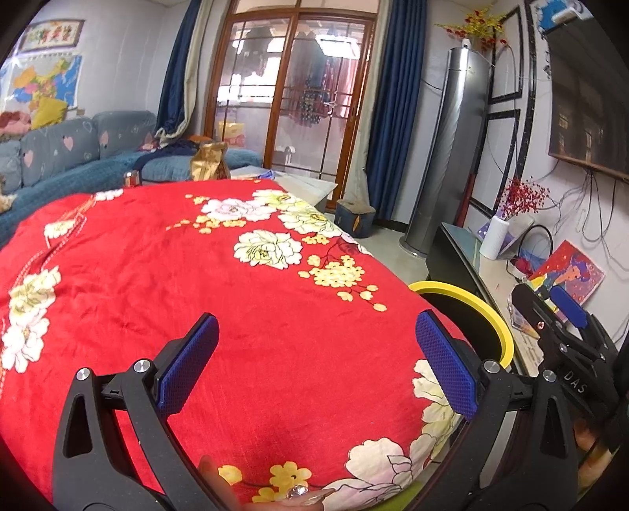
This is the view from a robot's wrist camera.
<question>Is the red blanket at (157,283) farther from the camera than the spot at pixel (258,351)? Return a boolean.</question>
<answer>true</answer>
